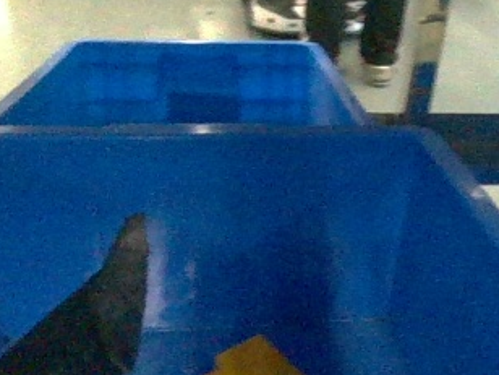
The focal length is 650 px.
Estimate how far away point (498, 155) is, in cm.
98.1
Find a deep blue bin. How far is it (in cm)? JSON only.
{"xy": [98, 83], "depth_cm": 86.7}
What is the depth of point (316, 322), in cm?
53.1
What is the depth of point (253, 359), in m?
0.45
